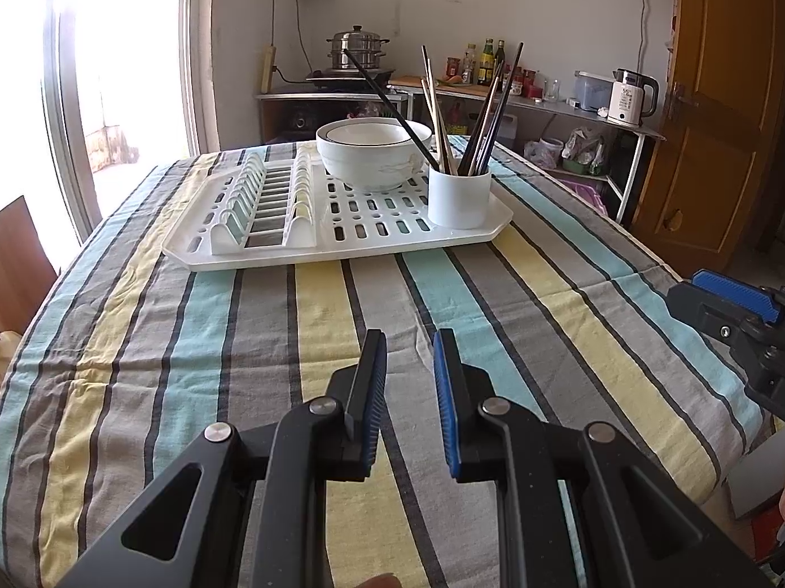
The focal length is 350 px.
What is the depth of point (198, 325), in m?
0.24
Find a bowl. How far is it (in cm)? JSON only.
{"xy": [371, 154], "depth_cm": 39.0}
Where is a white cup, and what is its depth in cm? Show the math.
Position in the image: (459, 199)
Edge pixels: (428, 197), (489, 201)
Size in pixels = √((489 − 428)² + (201 − 197)²) = 61 px
Physical size ≈ 6.5 cm
Depth = focal length × physical size / size in pixels = 350 × 6.5 / 61 = 37.3 cm
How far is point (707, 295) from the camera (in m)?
0.12
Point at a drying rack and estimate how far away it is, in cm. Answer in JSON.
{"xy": [274, 212], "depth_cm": 39.2}
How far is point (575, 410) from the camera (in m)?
0.20
